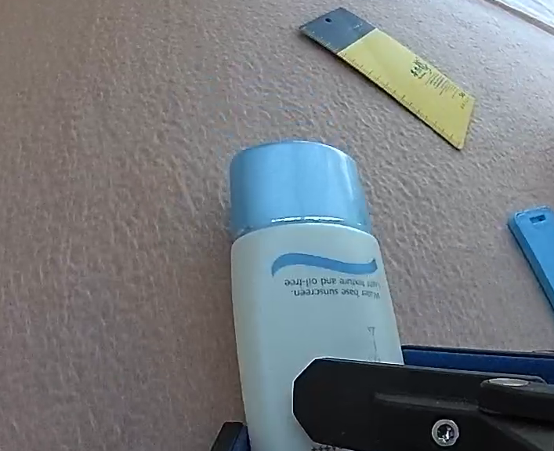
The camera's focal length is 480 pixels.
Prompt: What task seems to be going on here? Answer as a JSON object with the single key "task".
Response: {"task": "The gripper seems to be picking up or placing a sunscreen bottle."}

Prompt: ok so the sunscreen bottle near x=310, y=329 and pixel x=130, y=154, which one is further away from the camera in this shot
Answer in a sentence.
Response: When the sunscreen bottle near x=310, y=329 and pixel x=130, y=154 are compared by camera distance, the farther is pixel x=130, y=154.

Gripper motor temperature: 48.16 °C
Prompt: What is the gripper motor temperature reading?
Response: 48.16 °C

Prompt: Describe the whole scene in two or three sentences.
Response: A pale bottle with a blue cap is in the middle of the view, with black gripper parts at its lower end. Behind it, a flat yellow and grey object with ruler-like markings lies on a brownish, textured surface. Part of a blue object shows at the right edge.

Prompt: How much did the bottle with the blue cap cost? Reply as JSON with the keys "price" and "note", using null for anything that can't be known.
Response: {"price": null, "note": "The photo doesn't show what the bottle cost."}

